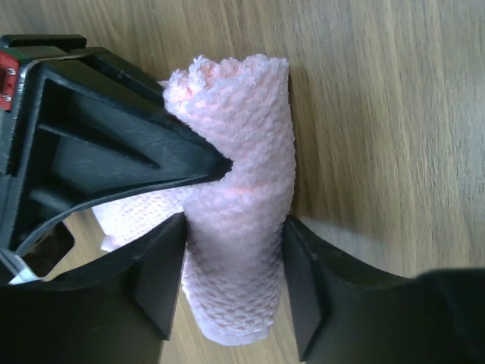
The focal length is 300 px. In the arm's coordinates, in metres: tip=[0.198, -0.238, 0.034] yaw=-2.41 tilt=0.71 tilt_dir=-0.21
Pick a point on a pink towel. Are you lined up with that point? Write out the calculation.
Pink towel: at (231, 100)
Spot straight below the gripper: (233, 218)
Gap right in the image ≈ 0.008 m
Gap up in the image ≈ 0.059 m
Image right, in the arm's axes = (cos(yaw), sin(yaw)) = (cos(-2.41), sin(-2.41)) = (-0.744, -0.668)
Image up, in the arm's axes = (-sin(yaw), cos(yaw)) = (0.668, -0.744)
Move = gap right × image right + gap up × image up = 0.008 × (-0.744, -0.668) + 0.059 × (0.668, -0.744) = (0.033, -0.049) m
Goal = tip + move = (0.198, -0.238) + (0.033, -0.049) = (0.231, -0.287) m
Distance to move = √(0.033² + (-0.049)²) = 0.059 m
Lined up (within 0.02 m)? 0.059 ≥ 0.02, so no
